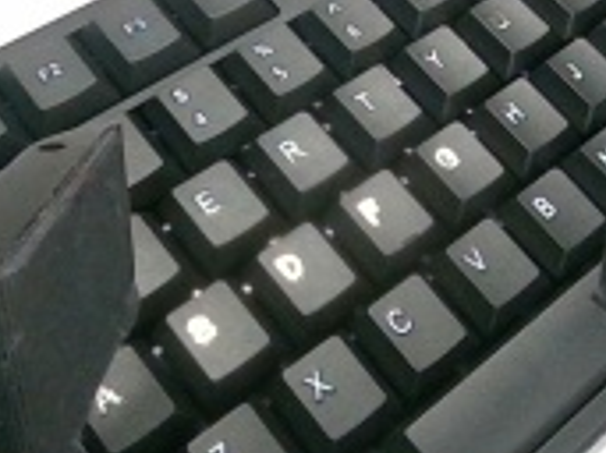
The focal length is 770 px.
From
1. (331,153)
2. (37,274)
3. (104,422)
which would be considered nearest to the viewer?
(37,274)

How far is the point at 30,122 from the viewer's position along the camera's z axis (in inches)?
5.69

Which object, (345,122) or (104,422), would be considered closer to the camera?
(104,422)

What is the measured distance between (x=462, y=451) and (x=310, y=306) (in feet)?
0.114

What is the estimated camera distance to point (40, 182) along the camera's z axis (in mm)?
91

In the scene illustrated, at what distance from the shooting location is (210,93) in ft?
0.484

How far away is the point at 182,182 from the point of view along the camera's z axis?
5.61 inches

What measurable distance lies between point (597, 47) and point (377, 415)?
9.8cm

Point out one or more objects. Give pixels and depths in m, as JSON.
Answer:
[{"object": "letter keys", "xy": [377, 210], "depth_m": 0.140}]

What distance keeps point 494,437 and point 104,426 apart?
6.3 centimetres

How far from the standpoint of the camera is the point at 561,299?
0.454ft

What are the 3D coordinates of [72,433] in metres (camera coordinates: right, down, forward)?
(-0.026, 0.024, 0.088)

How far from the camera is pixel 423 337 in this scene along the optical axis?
0.131m

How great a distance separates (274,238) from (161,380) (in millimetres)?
33

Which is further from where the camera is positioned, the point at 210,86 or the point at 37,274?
the point at 210,86

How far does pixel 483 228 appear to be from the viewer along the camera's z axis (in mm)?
142

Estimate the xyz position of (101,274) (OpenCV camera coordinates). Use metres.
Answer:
(-0.025, 0.006, 0.097)

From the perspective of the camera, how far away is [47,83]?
14.5cm
